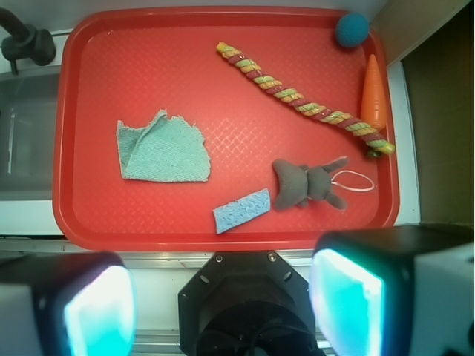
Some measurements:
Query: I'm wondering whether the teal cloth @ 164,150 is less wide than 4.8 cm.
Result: No
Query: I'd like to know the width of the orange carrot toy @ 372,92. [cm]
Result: I'd estimate 2.6 cm.
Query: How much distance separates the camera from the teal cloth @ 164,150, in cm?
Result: About 28.0 cm from the camera.
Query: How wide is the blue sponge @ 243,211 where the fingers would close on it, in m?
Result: Probably around 0.027 m.
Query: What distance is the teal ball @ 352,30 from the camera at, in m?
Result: The depth is 0.286 m.
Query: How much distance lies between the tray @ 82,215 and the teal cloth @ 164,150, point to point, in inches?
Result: I get 5.0 in.
